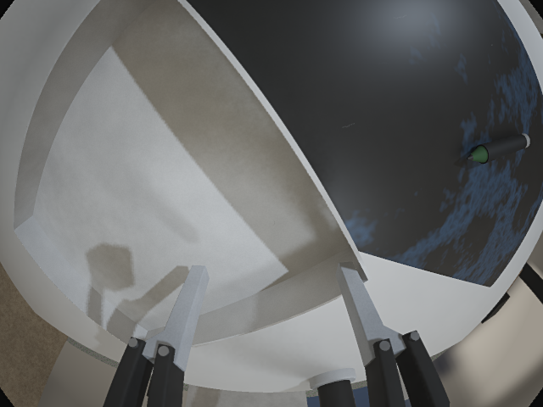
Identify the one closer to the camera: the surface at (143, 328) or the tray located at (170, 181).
the tray located at (170, 181)
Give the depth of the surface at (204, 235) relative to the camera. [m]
0.120 meters
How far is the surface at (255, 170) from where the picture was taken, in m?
0.103 meters
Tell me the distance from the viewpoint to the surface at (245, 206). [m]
0.112 meters
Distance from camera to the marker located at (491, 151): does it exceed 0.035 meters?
yes
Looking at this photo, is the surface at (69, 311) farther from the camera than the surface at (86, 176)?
yes
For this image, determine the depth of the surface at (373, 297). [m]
0.162 meters
